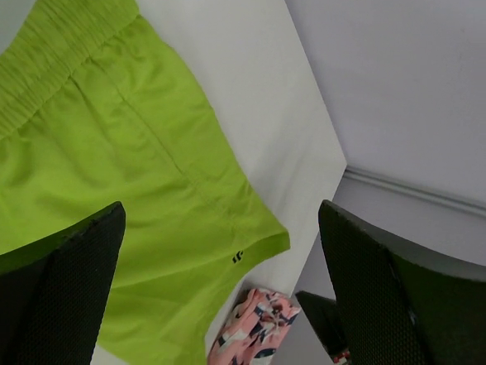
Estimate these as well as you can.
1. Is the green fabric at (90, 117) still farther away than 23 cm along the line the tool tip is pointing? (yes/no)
No.
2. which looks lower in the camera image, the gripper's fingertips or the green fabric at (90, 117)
The gripper's fingertips.
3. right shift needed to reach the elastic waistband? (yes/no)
No.
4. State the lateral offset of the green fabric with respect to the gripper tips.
Left 10.1 cm.
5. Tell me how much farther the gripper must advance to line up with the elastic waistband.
Roughly 15.2 cm.
